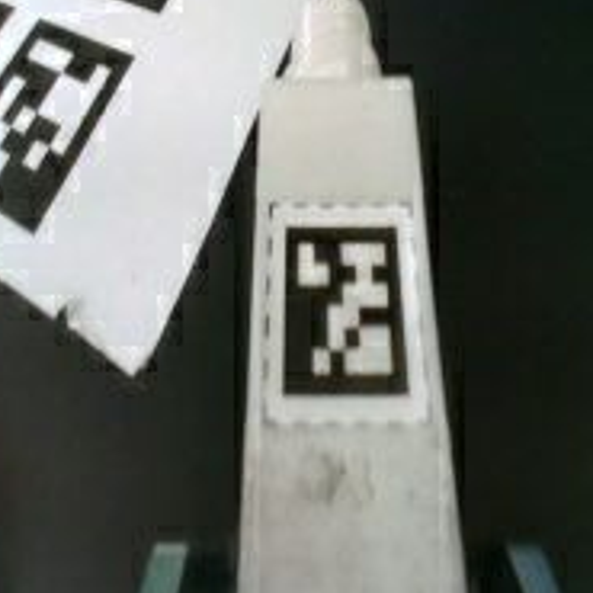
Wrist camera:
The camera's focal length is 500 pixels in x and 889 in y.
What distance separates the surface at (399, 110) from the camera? 3.5 in from the camera.
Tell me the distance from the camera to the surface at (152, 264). Roughly 5.5 in.
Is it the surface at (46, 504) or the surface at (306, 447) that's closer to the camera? The surface at (306, 447), I think.
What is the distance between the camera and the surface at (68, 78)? Around 7.0 in.
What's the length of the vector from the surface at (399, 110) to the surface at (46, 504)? Around 3.6 in, point to point.
